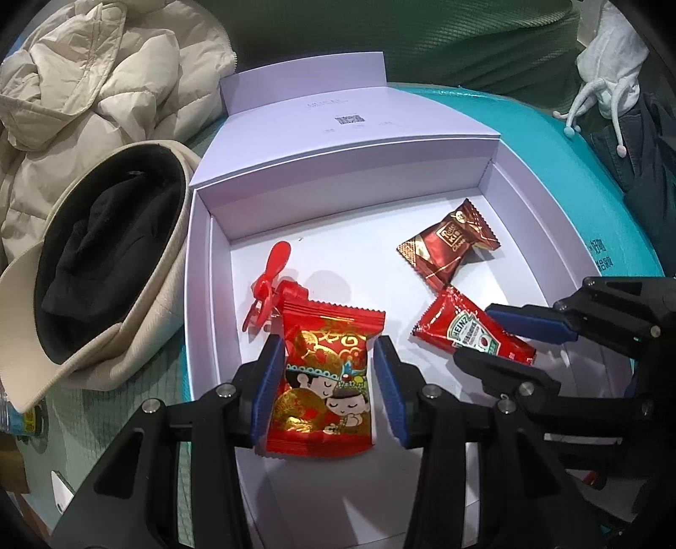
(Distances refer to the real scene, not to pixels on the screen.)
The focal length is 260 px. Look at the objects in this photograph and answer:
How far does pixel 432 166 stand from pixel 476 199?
5.8cm

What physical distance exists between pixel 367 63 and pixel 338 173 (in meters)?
0.250

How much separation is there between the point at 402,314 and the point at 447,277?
1.46 inches

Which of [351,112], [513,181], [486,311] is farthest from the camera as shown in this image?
[351,112]

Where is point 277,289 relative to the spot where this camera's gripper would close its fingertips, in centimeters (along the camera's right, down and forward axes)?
(-2.8, -2.5, 0.6)

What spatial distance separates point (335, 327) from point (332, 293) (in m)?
0.034

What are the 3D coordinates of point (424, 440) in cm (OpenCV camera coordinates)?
(2.8, 5.0, 6.2)

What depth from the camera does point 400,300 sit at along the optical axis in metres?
0.152

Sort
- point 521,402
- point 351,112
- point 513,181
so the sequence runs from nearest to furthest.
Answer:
point 521,402
point 513,181
point 351,112

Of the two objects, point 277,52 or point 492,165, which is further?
point 277,52

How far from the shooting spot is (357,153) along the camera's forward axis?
0.144 m

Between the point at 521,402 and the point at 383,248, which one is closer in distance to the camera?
the point at 521,402

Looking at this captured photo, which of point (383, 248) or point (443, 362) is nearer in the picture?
point (443, 362)

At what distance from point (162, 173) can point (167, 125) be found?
11.9 cm

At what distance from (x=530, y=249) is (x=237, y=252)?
0.709 ft

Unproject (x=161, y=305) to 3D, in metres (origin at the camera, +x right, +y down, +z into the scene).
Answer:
(-0.099, 0.020, 0.130)

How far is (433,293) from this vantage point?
6.01 inches

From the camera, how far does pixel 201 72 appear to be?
0.215 meters

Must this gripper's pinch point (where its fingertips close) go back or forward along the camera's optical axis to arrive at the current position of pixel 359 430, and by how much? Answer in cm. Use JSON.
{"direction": "back", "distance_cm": 2.3}

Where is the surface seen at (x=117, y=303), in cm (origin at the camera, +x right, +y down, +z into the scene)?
(-12.9, 1.9, 11.8)

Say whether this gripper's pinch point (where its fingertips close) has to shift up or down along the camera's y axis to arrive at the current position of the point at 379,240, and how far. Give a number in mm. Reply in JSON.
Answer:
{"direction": "up", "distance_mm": 56}

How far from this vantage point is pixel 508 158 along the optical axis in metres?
0.147

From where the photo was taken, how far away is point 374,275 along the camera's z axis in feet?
0.526

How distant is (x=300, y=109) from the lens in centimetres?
21.6

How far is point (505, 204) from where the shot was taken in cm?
16.7

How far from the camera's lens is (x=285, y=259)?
5.35 inches

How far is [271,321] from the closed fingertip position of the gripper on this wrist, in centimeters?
3.6
